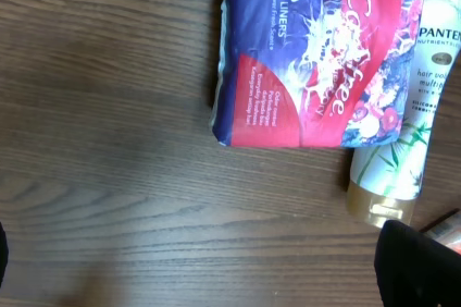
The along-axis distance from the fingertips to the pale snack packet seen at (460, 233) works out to 156 mm.
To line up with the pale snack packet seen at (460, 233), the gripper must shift right.
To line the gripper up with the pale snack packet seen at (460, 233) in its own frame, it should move 238 mm right and 152 mm down.
